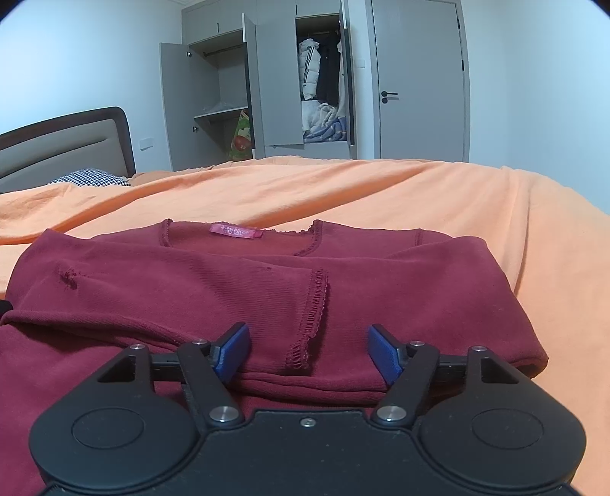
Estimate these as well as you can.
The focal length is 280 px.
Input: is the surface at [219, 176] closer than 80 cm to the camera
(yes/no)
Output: Yes
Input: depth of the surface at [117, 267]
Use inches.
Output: 7.0 in, roughly.
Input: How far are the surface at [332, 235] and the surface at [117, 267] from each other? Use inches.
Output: Looks like 7.9 in.
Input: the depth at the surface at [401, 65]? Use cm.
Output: The depth is 198.0 cm.
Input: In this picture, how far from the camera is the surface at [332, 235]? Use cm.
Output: 28.9 cm from the camera.
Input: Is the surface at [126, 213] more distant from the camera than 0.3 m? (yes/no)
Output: Yes
